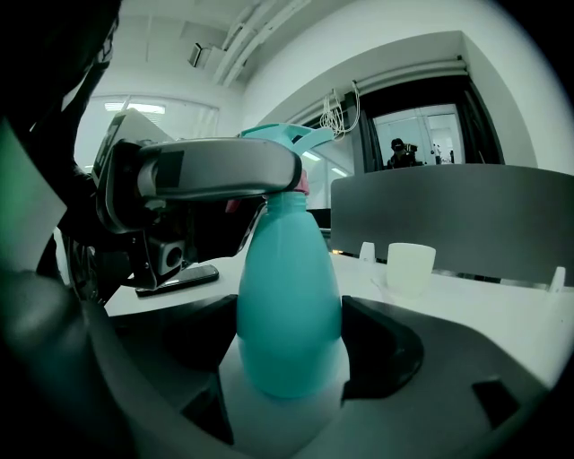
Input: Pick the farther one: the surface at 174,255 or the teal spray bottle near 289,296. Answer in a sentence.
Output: Comparing the surface at 174,255 with the teal spray bottle near 289,296, the object at greater depth is the surface at 174,255.
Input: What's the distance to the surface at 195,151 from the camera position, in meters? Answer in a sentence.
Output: Relative to the camera, the surface at 195,151 sits at a depth of 0.048 meters.
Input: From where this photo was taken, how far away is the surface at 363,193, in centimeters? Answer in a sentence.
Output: Relative to the camera, the surface at 363,193 sits at a depth of 34.7 centimeters.
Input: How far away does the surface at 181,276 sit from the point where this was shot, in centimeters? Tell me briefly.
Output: The depth of the surface at 181,276 is 22.5 centimeters.
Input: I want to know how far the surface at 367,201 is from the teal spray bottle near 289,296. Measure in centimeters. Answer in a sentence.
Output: A string stretched from the surface at 367,201 to the teal spray bottle near 289,296 would measure 37.3 centimeters.
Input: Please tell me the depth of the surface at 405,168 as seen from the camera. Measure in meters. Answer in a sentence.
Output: Relative to the camera, the surface at 405,168 sits at a depth of 0.249 meters.
